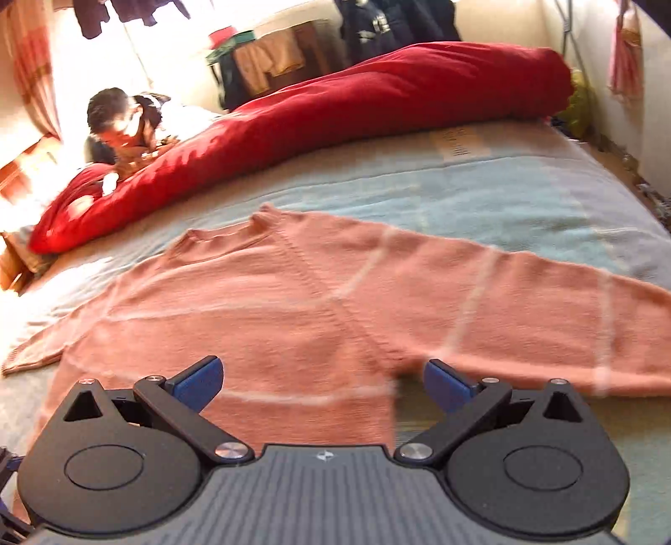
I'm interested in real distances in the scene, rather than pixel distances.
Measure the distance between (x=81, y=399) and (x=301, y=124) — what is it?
0.571 meters

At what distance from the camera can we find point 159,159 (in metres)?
0.676

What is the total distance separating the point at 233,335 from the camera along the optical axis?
10.57 inches

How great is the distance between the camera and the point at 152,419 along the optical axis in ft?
0.239

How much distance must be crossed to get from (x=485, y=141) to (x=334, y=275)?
0.360 meters

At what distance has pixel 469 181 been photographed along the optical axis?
13.80 inches

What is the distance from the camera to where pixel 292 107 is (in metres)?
0.524

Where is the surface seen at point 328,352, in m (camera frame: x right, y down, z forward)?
(0.002, 0.047, 0.225)

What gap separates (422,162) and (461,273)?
0.806 feet

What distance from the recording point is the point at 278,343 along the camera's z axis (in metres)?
0.247

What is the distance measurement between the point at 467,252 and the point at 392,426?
0.169 metres

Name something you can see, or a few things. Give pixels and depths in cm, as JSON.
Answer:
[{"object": "pale blue bedspread", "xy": [482, 189], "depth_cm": 33.2}]

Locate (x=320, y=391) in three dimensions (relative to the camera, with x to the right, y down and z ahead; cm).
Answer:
(-0.4, 7.1, 20.6)

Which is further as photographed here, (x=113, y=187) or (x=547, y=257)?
(x=113, y=187)

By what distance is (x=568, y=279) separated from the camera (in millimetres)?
202

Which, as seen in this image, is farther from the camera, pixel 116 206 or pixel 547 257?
pixel 116 206

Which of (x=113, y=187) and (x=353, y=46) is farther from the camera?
(x=353, y=46)

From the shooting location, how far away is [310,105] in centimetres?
51.1
